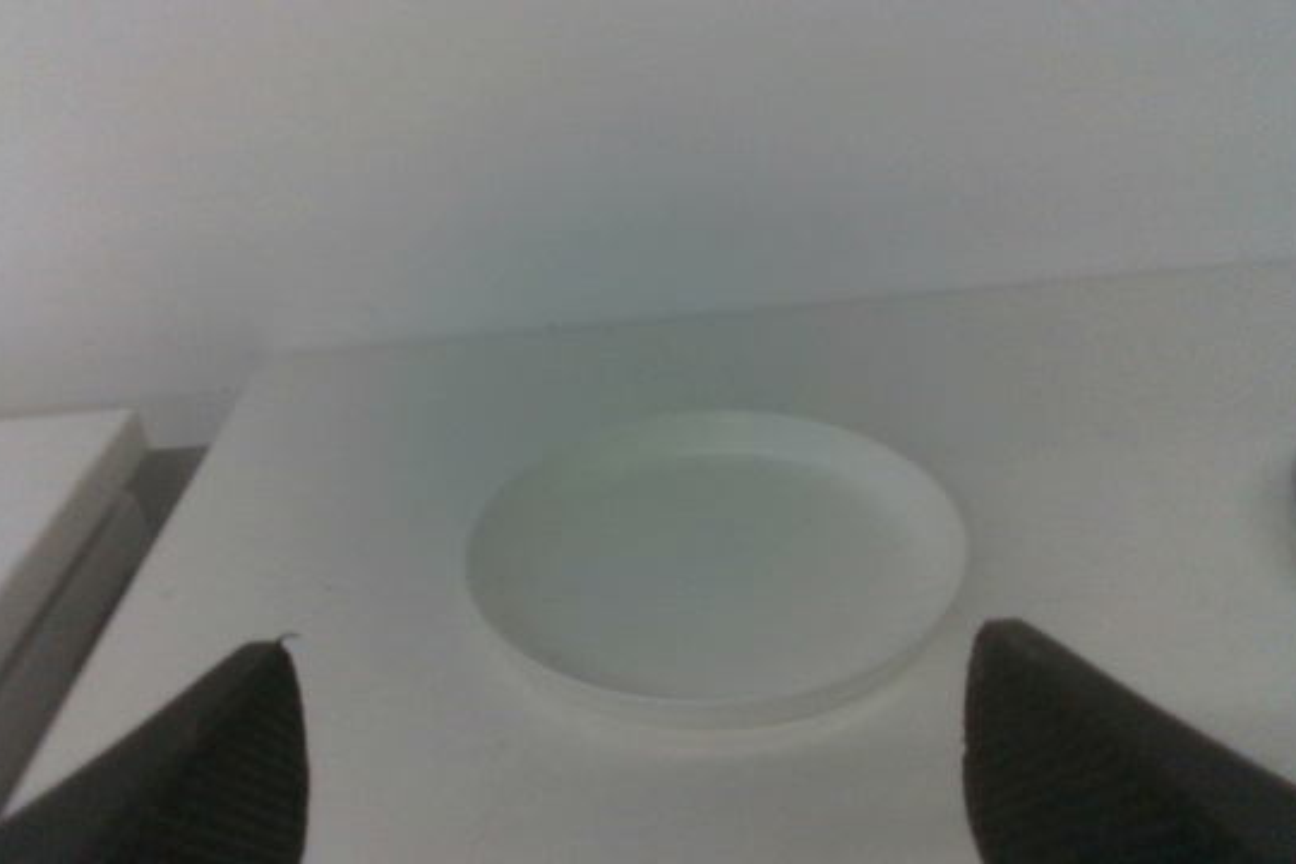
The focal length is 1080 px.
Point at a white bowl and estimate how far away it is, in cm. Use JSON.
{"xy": [718, 565], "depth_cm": 41.1}
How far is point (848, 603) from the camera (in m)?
0.385
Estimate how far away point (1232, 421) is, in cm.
47.2
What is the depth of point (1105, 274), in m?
0.626
